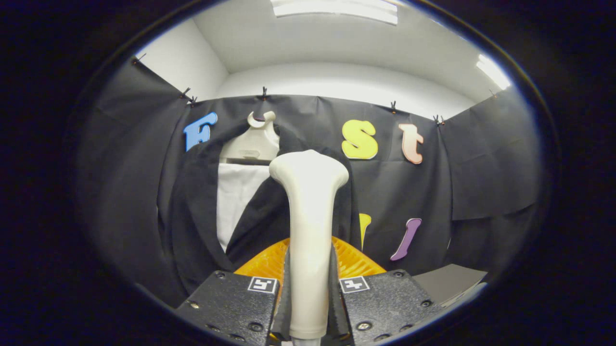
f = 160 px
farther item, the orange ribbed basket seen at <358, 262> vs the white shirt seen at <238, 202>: the white shirt
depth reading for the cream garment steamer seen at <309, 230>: 4.5 inches
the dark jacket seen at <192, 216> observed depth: 8.0 inches
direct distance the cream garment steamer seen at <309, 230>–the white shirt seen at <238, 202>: 6.8 inches
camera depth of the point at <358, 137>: 29.7 inches
